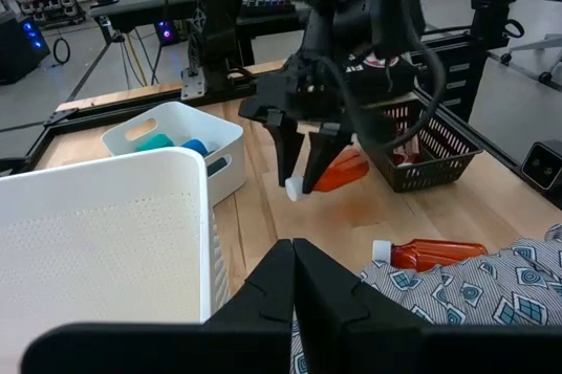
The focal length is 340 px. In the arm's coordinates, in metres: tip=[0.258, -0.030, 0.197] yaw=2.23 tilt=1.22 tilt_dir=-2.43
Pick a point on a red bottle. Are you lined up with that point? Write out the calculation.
Red bottle: at (343, 170)
Going straight down, the gripper lands: below the picture
Offset right in the picture: about 0.067 m
Offset up in the picture: about 0.274 m
Picture right, in the arm's axes = (cos(yaw), sin(yaw)) = (cos(2.23), sin(2.23)) = (-0.612, 0.790)
Picture up, in the arm's axes = (-sin(yaw), cos(yaw)) = (-0.790, -0.612)
Move = offset right * picture right + offset up * picture up = 0.067 * (-0.612, 0.790) + 0.274 * (-0.790, -0.612) = (-0.257, -0.115) m
Goal = tip + move = (0.258, -0.030) + (-0.257, -0.115) = (0.001, -0.145) m
Length of the move = sqrt((-0.257)^2 + (-0.115)^2) = 0.282 m
Lined up (within 0.02 m)? 0.282 >= 0.02, so no
